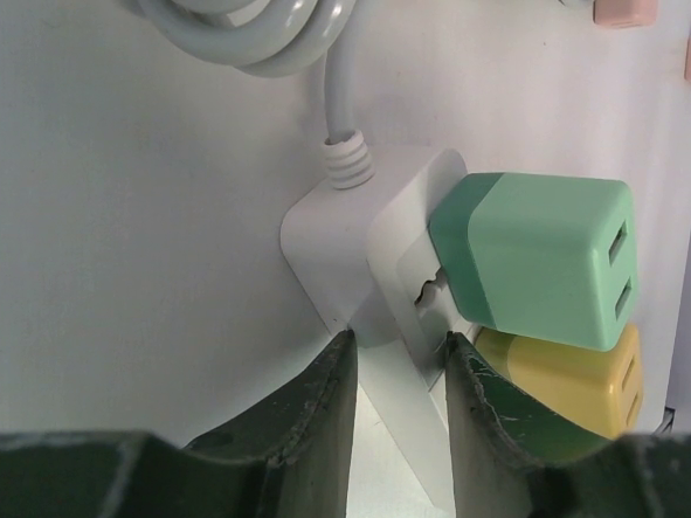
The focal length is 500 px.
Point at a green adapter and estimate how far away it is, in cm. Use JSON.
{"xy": [532, 233], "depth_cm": 11.3}
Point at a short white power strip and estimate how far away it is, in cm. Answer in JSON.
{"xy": [360, 254], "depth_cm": 11.7}
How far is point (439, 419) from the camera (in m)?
0.154
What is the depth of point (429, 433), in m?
0.163
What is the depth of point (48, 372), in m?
0.095
